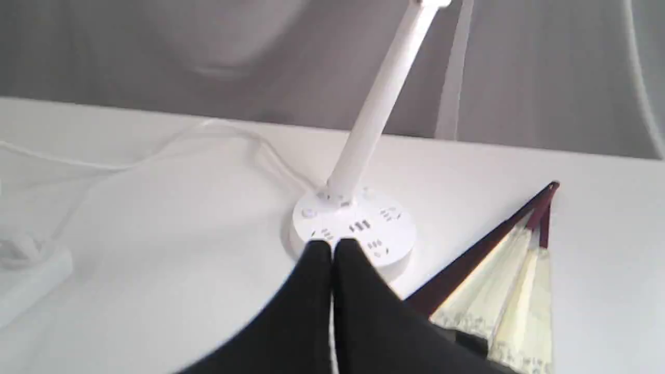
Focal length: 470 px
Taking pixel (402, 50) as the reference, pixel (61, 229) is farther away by 12.7 centimeters.
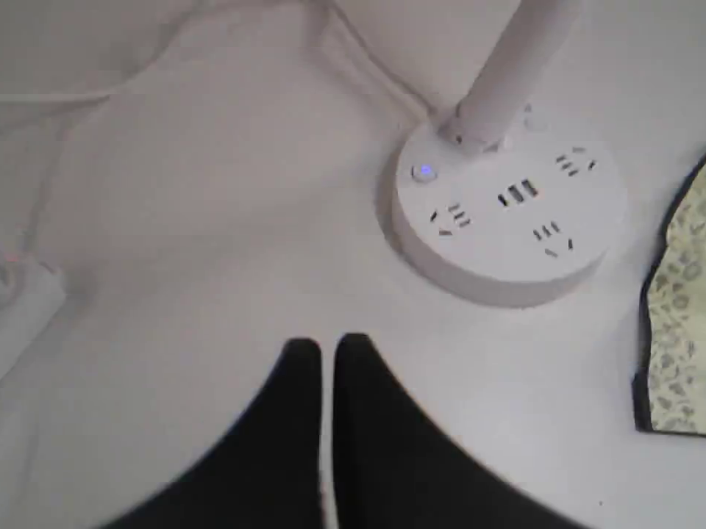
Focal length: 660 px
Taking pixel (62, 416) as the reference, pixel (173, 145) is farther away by 9.7 centimeters.
